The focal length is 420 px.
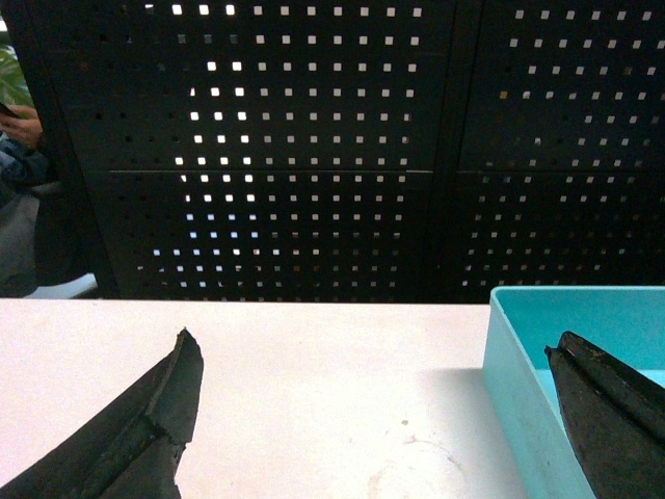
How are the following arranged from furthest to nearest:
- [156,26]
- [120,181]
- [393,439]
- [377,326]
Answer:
1. [120,181]
2. [156,26]
3. [377,326]
4. [393,439]

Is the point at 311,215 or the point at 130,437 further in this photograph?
the point at 311,215

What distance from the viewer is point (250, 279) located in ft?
2.73

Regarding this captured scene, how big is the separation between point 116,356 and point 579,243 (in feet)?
2.63

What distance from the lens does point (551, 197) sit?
2.489 feet

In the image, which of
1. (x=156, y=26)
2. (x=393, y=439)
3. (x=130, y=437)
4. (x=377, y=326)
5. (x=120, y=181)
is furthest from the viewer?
(x=120, y=181)

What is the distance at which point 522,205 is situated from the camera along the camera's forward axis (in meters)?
0.76

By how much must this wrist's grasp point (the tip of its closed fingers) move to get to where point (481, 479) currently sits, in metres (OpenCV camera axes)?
(0.104, 0.156, 0.240)

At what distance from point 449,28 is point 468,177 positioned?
0.24 m

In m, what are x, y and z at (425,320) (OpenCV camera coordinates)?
(0.099, 0.073, 0.506)

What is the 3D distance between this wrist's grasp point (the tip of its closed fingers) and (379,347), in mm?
377

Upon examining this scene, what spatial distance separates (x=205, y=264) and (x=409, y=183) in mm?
415

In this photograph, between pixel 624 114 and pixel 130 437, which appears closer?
pixel 130 437

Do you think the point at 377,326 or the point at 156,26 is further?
the point at 156,26

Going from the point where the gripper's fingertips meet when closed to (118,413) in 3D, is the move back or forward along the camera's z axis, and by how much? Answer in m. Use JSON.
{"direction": "back", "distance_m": 0.027}

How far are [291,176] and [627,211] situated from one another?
0.62 metres

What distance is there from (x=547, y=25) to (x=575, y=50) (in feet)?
0.20

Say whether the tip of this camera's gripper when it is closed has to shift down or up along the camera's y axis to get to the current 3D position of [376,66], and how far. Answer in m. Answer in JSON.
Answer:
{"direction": "up", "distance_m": 0.316}

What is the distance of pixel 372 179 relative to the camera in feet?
2.39

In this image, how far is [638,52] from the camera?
2.087 feet

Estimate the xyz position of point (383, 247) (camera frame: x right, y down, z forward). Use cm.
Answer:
(7.8, -2.3, 79.9)

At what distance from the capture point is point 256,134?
2.240ft

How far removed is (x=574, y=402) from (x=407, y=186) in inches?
26.19

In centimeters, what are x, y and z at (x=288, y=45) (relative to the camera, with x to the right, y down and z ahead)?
(-8.0, -31.5, 61.2)

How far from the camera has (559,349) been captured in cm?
10.2

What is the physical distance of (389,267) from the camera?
82.4 centimetres

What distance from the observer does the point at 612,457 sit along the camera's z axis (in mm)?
83
